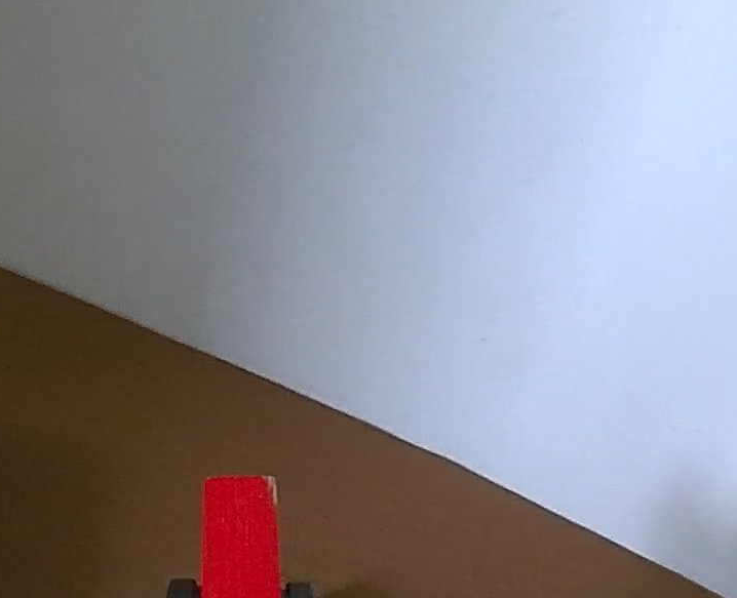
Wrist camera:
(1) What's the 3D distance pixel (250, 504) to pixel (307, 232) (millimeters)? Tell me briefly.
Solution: From pixel (250, 504) to pixel (307, 232) it is 401 mm.
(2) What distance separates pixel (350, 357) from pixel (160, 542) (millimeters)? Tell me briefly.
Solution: Between pixel (350, 357) and pixel (160, 542), the distance is 226 mm.
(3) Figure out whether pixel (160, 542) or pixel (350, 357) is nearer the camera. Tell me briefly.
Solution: Looking at pixel (350, 357) and pixel (160, 542), what sits nearer the lens is pixel (160, 542).
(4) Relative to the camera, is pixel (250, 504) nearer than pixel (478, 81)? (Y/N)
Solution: Y
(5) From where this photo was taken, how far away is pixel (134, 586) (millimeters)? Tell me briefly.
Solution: The range from the camera to pixel (134, 586) is 335 mm.
